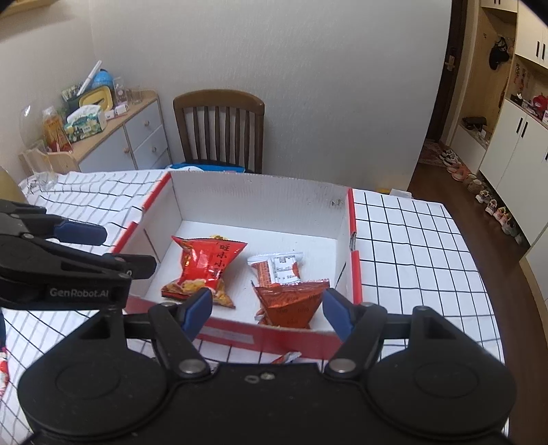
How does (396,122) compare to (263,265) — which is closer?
(263,265)

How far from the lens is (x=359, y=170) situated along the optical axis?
1184mm

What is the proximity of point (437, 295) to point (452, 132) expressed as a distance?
281.0 cm

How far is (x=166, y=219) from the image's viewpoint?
0.378 metres

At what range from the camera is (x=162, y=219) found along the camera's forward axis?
1.193 ft

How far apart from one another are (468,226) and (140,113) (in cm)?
219.7

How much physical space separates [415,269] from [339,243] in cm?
14.0

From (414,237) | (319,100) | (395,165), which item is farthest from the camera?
(395,165)

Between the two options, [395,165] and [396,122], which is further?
[395,165]

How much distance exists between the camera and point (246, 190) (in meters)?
0.370

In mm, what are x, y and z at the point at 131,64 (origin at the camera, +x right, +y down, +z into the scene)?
(-638, -784, 862)

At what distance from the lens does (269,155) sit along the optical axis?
1.189 metres

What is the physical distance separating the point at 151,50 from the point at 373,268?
1187 millimetres

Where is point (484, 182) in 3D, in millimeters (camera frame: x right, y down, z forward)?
(2005, -472, 1702)

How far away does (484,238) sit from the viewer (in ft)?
4.661

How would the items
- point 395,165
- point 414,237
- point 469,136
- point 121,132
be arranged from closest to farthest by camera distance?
1. point 414,237
2. point 121,132
3. point 395,165
4. point 469,136

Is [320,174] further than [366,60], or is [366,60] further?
[320,174]

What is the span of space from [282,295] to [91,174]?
0.622 m

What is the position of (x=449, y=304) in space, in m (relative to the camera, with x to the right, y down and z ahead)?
(0.285, 0.111, 0.317)

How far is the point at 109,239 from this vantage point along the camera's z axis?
404mm

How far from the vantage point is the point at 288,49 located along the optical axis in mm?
813

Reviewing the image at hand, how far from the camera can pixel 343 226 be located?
0.357 metres

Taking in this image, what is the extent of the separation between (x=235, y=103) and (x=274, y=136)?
247 mm
